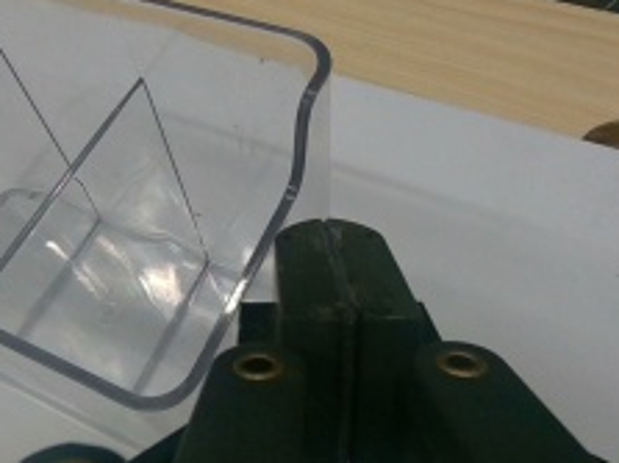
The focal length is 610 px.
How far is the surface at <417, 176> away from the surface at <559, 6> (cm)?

13.9

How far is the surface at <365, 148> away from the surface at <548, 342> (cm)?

8.9

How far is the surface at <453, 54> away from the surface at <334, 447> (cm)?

22.8

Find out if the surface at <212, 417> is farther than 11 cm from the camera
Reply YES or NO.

NO

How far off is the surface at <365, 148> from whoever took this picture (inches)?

8.6

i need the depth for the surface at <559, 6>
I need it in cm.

28.8

